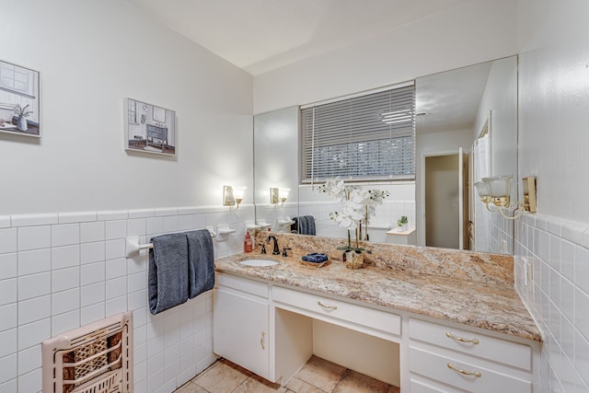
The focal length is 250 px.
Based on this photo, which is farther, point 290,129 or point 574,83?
point 290,129

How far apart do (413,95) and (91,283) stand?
2226 millimetres

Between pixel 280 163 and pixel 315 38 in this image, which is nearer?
pixel 315 38

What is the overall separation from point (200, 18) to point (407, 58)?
139cm

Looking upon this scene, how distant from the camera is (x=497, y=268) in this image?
4.66 feet

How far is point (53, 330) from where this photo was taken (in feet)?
4.02

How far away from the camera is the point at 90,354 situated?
1318 mm

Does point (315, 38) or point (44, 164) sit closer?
point (44, 164)

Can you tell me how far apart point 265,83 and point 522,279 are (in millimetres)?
2293

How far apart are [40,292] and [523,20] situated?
266cm

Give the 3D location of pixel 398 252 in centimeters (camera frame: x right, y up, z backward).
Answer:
(70, -38, -170)

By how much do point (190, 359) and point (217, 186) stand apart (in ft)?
4.21

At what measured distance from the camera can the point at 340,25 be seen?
5.61ft

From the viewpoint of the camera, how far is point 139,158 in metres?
1.56

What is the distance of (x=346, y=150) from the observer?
2.00 metres

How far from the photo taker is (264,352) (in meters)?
1.67

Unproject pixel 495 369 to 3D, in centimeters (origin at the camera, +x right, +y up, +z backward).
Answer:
(81, -70, -102)

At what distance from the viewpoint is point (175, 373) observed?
172cm

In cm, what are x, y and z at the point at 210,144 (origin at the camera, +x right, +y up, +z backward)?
(-67, 41, -200)

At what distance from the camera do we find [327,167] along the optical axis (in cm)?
210

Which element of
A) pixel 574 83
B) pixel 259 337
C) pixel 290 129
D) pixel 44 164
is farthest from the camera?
pixel 290 129

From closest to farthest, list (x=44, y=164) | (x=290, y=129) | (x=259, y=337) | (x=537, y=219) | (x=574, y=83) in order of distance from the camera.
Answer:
(x=574, y=83) < (x=537, y=219) < (x=44, y=164) < (x=259, y=337) < (x=290, y=129)

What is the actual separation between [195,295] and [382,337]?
116 centimetres
